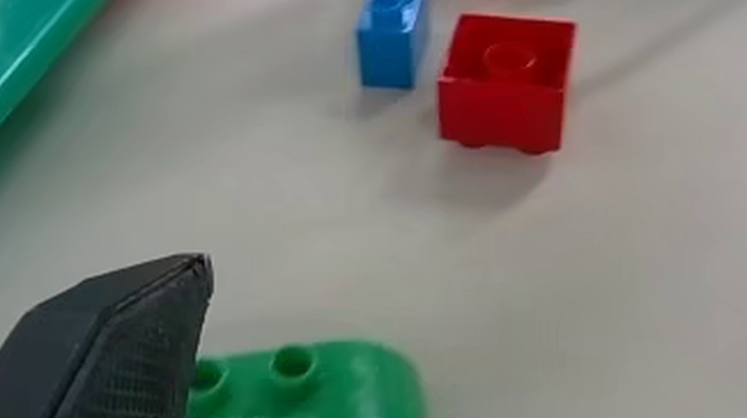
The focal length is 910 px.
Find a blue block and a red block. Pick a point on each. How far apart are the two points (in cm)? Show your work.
Blue block: pixel (394, 24), depth ≈ 24.5 cm
Red block: pixel (506, 72), depth ≈ 23.1 cm
Difference across the image ≈ 3.3 cm
Depth difference = 24.5 - 23.1 = 1.4 cm
Distance = √(difference across the image² + depth difference²) = √(3.3² + 1.4²) = 3.6 cm
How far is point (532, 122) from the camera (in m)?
0.223
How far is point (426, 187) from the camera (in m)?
0.220
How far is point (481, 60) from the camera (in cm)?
23.6
